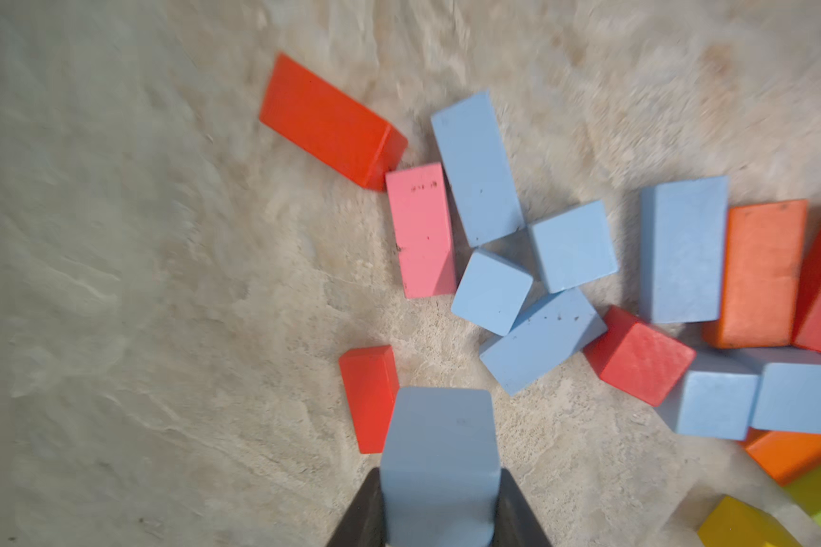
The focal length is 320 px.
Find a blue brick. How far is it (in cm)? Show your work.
Location: (439, 460)
Opposite edges: (380, 468), (499, 472)
Size in the image = √((499 - 380)² + (472 - 468)²) = 119 px
Physical size ≈ 3.0 cm
Depth = focal length · physical size / size in the image = 320 · 3.0 / 119 = 8.1 cm
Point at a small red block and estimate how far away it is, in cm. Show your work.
Location: (638, 359)
Opposite edges: (619, 388), (653, 328)
Size in the image = √((653 - 619)² + (388 - 328)²) = 69 px
Physical size ≈ 2.9 cm
Depth = focal length · physical size / size in the image = 320 · 2.9 / 69 = 13.4 cm
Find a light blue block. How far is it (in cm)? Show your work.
Location: (682, 208)
Opposite edges: (682, 322), (684, 181)
Size in the image = √((684 - 682)² + (322 - 181)²) = 141 px
Physical size ≈ 5.8 cm
Depth = focal length · physical size / size in the image = 320 · 5.8 / 141 = 13.2 cm
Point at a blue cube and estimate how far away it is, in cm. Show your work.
Location: (572, 238)
Opposite edges: (536, 258), (610, 236)
Size in the image = √((610 - 536)² + (258 - 236)²) = 77 px
Physical size ≈ 3.1 cm
Depth = focal length · physical size / size in the image = 320 · 3.1 / 77 = 12.9 cm
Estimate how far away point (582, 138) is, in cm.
14.7
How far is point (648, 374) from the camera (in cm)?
14.1
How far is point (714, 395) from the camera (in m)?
0.138
